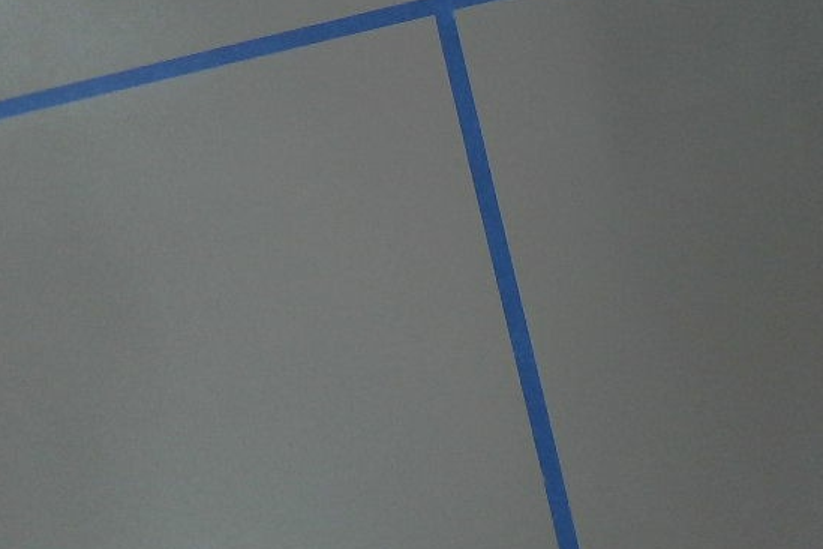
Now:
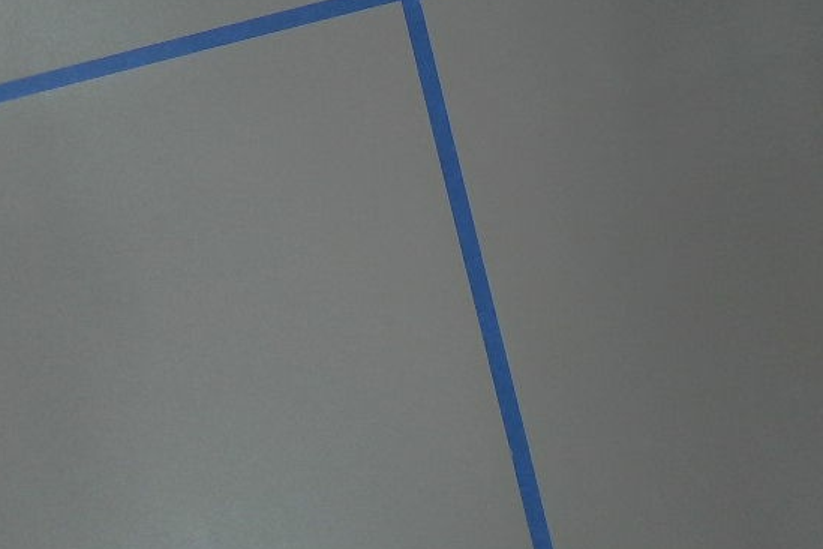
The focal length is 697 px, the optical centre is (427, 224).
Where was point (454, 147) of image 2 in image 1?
[488, 163]
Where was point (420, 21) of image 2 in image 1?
[454, 35]
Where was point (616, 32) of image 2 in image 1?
[654, 47]
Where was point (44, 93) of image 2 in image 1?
[68, 105]
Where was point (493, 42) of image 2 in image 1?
[529, 57]
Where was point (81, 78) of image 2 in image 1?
[107, 90]
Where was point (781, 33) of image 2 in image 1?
[822, 50]
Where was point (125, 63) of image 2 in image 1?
[152, 75]
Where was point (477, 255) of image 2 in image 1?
[511, 274]
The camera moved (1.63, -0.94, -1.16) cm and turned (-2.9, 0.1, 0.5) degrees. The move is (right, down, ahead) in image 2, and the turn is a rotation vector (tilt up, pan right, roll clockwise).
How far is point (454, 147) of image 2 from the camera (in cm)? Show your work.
Match in image 1: (488, 163)
Lens distortion: small
With the camera's turn undone = (488, 163) rotated by (2.9, -0.1, -0.5) degrees = (486, 127)
Disparity in x = 486 - 454 = 32 px
Pixels from centre = 486 - 427 = 59 px
Depth = (focal length · move right - pixels from centre · move ahead) / disparity = (697 · 1.63 - 59 · (-1.16)) / 32 = (1136.11 - (-68.44)) / 32 = 1204.55 / 32 = 37.6 cm
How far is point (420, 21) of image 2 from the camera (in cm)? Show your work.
Match in image 1: (454, 35)
Lens distortion: small
With the camera's turn undone = (454, 35) rotated by (2.9, -0.1, -0.5) degrees = (451, -4)
Disparity in x = 451 - 420 = 31 px
Pixels from centre = 451 - 427 = 24 px
Depth = (focal length · move right - pixels from centre · move ahead) / disparity = (697 · 1.63 - 24 · (-1.16)) / 31 = (1136.11 - (-27.84)) / 31 = 1163.95 / 31 = 37.5 cm
